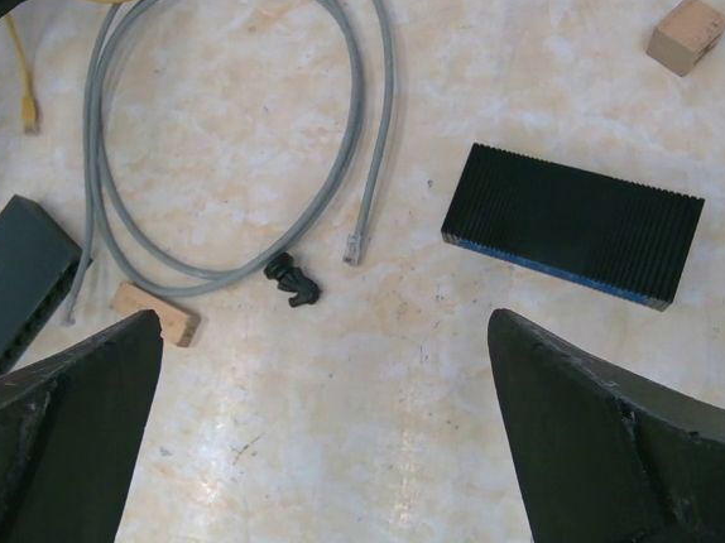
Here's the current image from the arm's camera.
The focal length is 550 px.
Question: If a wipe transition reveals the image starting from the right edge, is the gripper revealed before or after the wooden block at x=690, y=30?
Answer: after

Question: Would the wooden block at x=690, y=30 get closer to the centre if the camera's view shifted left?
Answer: no

